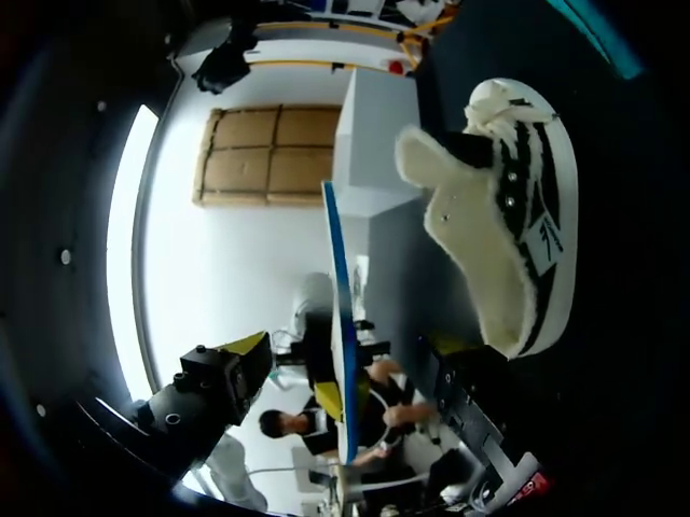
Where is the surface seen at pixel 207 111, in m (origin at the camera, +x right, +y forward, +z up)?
(-1.198, 1.427, 1.258)

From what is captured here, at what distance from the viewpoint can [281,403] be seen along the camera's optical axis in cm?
151.7

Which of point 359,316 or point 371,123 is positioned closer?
point 371,123

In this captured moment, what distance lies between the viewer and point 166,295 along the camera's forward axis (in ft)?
4.598

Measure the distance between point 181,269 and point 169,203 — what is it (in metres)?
0.553

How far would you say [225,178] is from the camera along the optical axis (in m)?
1.395

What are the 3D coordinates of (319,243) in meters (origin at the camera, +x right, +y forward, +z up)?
(-0.176, 1.579, 0.081)

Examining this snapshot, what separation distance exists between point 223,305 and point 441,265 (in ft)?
5.213

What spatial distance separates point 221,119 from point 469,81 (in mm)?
1837

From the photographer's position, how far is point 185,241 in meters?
1.433

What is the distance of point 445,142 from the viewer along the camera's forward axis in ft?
0.378

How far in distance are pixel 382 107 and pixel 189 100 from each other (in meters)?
2.183

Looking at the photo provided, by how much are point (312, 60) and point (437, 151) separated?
1.517 metres

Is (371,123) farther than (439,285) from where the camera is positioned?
Yes

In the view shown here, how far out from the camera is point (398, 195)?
418 millimetres

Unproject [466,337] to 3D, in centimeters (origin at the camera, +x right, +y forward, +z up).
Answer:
(15.5, 25.0, -10.5)

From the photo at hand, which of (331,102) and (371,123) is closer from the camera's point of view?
(371,123)

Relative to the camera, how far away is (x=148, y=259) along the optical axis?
4.492ft

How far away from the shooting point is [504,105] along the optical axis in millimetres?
109

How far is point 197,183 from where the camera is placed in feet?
4.453

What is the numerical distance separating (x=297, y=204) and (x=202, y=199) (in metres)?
0.711

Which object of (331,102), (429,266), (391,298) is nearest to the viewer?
(429,266)

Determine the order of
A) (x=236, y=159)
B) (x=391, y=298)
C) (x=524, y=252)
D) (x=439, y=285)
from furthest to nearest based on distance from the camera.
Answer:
(x=236, y=159) → (x=391, y=298) → (x=439, y=285) → (x=524, y=252)
